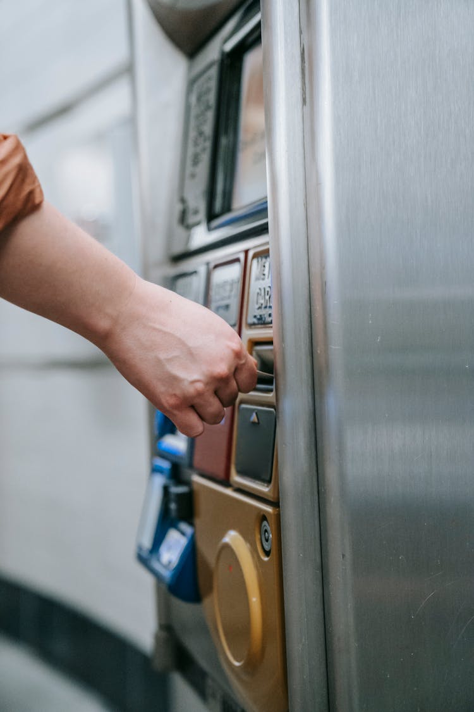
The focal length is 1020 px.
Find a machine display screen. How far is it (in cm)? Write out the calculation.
Location: (251, 135)
Endpoints: (248, 204), (256, 45)
Apparent size = √((256 − 248)² + (204 − 45)²) = 159 px
True size ≈ 18.0 cm
Distance from the camera = focal length × true size ÷ apparent size = 1020 × 18.0 ÷ 159 = 115.5 cm
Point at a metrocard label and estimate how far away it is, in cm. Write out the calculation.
Location: (260, 292)
Endpoints: (258, 325), (261, 255)
Apparent size = √((261 − 258)² + (325 − 255)²) = 70 px
True size ≈ 7.3 cm
Distance from the camera = focal length × true size ÷ apparent size = 1020 × 7.3 ÷ 70 = 106.4 cm
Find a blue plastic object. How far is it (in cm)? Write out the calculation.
Location: (166, 539)
Endpoints: (153, 457), (183, 600)
Apparent size = √((183 − 153)² + (600 − 457)²) = 146 px
True size ≈ 17.6 cm
Distance from the camera = focal length × true size ÷ apparent size = 1020 × 17.6 ÷ 146 = 123.0 cm
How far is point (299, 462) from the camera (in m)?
0.941
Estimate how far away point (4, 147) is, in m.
0.881
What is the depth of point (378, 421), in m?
0.935
